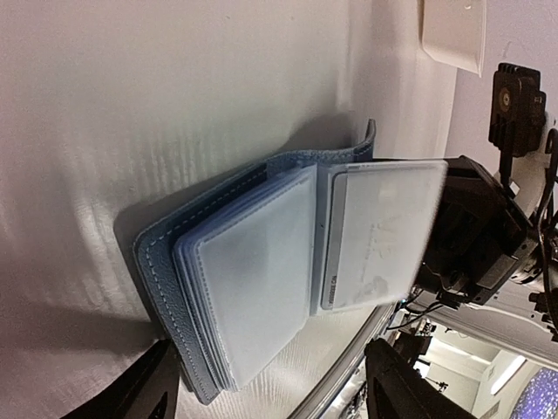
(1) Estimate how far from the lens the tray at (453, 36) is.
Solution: Its depth is about 20.7 centimeters.
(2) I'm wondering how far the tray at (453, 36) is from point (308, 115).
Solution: Around 20.7 centimeters.
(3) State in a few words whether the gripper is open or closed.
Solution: It is open
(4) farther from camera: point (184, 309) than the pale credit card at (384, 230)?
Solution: No.
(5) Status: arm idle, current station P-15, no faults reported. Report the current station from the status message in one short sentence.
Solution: The current station is P-15.
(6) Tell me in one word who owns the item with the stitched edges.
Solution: Unknown
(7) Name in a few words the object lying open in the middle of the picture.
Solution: A blue card holder
